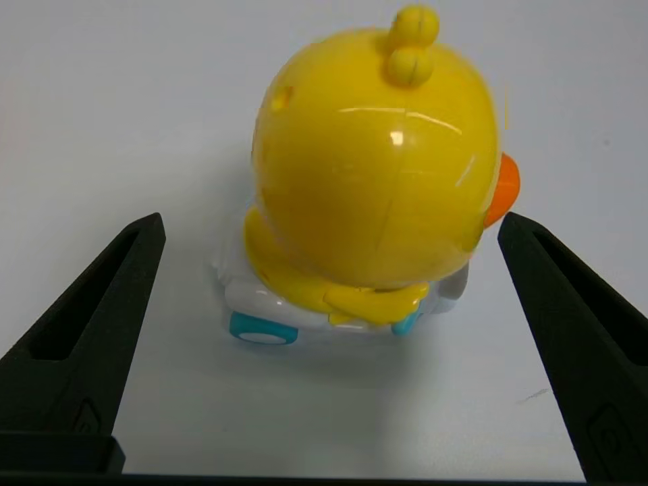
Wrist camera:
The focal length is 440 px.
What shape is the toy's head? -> The toy's head is round, like a ball.
Next, the distance between the surface at (196, 67) and the surface at (422, 237). In m, please. A rough figure will do. Digits only. -> 0.18
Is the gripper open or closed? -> The gripper is open.
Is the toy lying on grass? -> No, it is on a smooth, pale surface.
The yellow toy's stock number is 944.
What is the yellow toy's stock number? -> The yellow toy's stock number is 944.
